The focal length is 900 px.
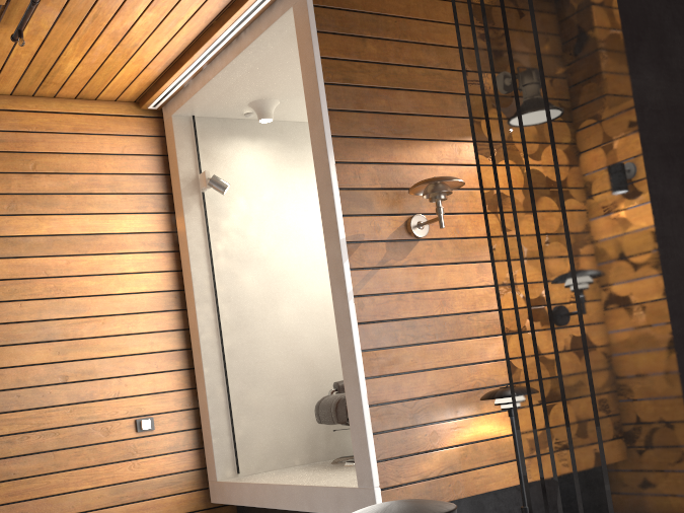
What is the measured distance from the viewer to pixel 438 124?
4.86 meters

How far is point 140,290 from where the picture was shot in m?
5.95

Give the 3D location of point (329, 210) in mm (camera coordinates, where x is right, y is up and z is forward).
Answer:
(-59, 226, 4451)

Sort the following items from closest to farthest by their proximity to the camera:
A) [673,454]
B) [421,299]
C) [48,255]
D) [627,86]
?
[673,454]
[627,86]
[421,299]
[48,255]

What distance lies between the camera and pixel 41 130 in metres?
5.82

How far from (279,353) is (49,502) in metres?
1.76

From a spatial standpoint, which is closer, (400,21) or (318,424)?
(400,21)

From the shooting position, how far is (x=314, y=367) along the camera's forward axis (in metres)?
6.31

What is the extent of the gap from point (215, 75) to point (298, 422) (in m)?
2.37

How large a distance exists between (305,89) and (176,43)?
3.68 ft

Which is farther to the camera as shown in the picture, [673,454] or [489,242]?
[489,242]

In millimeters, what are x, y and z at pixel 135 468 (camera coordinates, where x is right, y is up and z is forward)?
(-1322, -1357, 5693)

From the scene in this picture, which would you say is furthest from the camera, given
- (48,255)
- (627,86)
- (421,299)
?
(48,255)

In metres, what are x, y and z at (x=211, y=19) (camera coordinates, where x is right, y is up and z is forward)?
(-0.72, 1.30, 5.06)

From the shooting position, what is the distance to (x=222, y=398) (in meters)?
5.90

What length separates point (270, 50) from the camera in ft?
17.1

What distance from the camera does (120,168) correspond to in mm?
6046

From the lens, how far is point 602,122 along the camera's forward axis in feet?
6.05

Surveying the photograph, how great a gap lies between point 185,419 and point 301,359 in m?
0.90

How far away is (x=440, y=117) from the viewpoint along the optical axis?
4.90 metres

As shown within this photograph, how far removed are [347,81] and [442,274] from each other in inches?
43.1

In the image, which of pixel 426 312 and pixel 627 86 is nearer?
pixel 627 86

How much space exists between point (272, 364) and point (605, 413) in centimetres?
457
